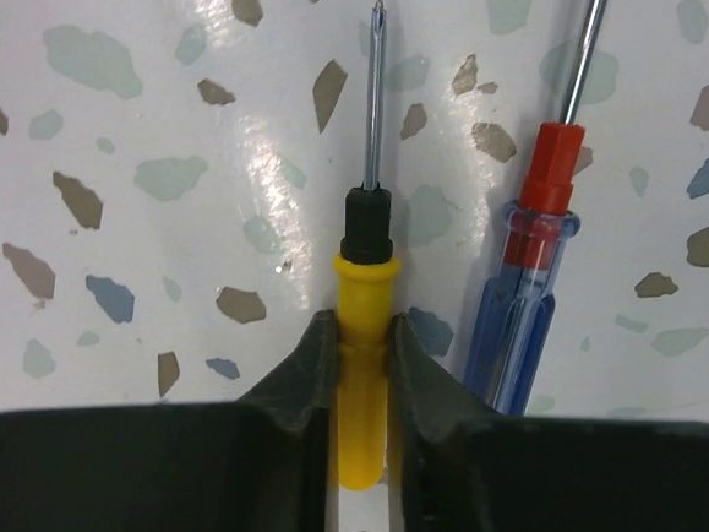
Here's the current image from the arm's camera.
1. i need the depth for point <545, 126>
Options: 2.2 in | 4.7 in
4.7 in
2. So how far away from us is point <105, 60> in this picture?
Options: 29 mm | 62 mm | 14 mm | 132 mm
132 mm
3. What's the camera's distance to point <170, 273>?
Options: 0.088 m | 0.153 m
0.153 m
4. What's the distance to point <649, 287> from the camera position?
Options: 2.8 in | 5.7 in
5.7 in
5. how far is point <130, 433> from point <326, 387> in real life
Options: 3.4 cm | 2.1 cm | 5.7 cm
5.7 cm
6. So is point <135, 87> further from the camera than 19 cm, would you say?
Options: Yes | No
No
